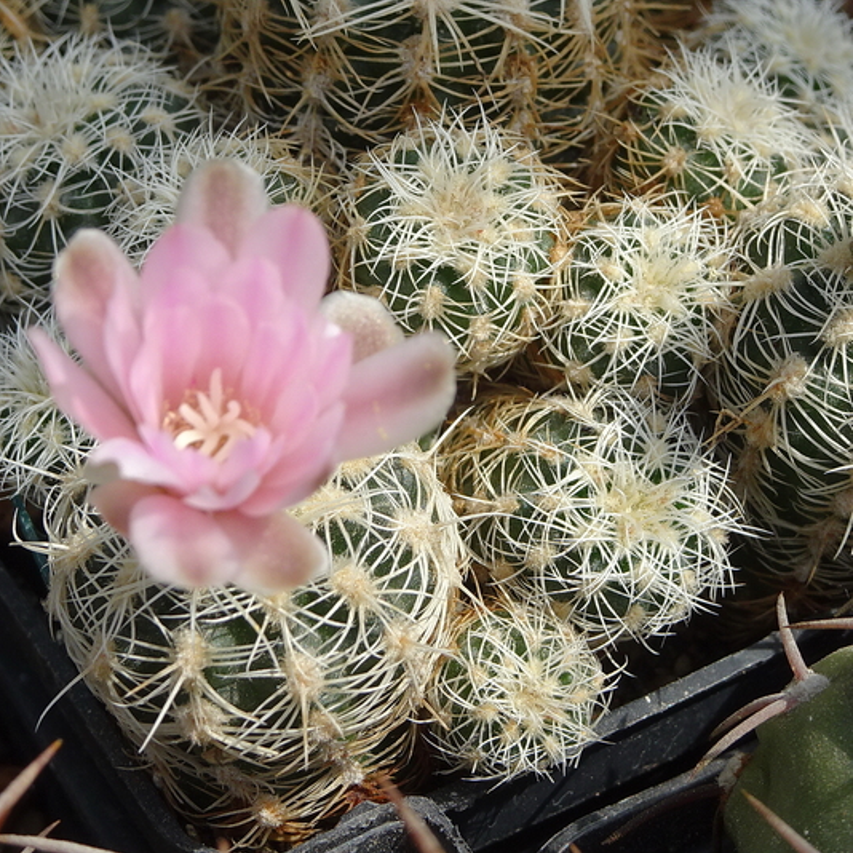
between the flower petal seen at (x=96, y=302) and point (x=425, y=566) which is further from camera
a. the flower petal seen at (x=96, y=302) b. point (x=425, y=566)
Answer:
b
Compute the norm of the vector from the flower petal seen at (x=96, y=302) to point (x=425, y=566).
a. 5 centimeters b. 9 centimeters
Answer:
a
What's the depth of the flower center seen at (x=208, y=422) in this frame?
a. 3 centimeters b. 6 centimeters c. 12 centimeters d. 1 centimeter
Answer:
c
